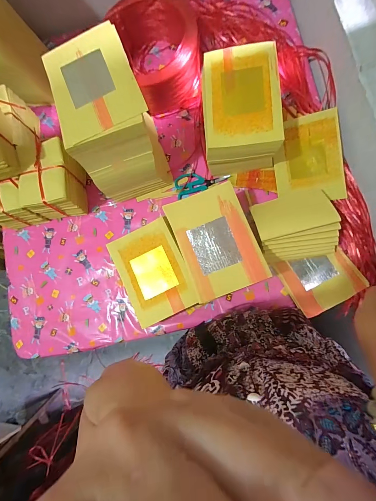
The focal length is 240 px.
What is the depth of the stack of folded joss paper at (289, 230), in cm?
57.0
